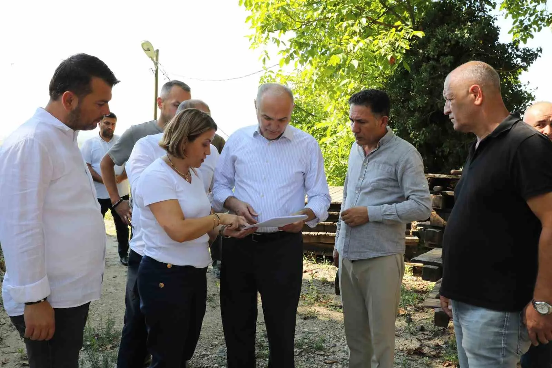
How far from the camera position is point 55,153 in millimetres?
2043

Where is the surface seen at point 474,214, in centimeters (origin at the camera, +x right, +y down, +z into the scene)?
(91, 14, 212)

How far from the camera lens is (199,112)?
270 centimetres

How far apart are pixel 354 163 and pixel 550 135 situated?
4.90 feet

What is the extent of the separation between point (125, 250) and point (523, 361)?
5.50 meters

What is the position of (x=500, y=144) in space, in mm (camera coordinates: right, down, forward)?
(1005, -175, 2066)

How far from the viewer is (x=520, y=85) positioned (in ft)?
29.3

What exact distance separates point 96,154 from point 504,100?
287 inches

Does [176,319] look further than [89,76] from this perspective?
Yes

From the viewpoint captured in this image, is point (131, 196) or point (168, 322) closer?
point (168, 322)

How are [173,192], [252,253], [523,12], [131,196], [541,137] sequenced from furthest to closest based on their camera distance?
[523,12] → [131,196] → [252,253] → [173,192] → [541,137]

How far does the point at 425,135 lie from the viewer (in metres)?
8.52

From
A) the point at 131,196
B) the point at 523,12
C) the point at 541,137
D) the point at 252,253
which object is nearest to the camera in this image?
the point at 541,137

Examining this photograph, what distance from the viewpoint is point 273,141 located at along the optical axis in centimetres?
326

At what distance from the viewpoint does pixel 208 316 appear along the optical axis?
16.8 ft

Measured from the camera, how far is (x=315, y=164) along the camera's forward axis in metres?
3.29

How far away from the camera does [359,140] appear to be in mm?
3307

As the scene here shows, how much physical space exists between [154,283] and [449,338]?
322 centimetres

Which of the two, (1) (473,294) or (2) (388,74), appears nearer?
(1) (473,294)

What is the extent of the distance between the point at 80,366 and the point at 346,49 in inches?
255

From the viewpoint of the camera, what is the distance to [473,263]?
213 cm

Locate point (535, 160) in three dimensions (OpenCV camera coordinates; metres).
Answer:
(1.08, -0.10, 1.92)

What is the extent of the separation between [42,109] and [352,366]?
2.60 m
